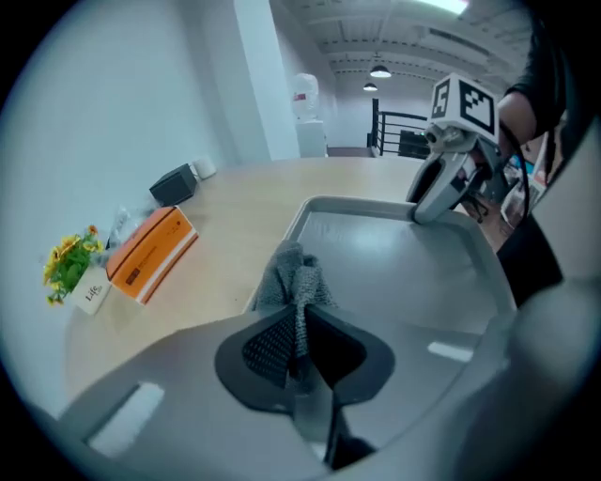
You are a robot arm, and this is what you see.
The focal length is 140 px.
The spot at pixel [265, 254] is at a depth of 18.4 centimetres.
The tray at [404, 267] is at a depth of 12.5 centimetres.
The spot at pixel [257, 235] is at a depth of 21.4 centimetres.
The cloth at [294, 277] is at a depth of 11.9 centimetres.
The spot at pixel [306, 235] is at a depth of 17.4 centimetres.
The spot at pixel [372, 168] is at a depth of 34.2 centimetres.
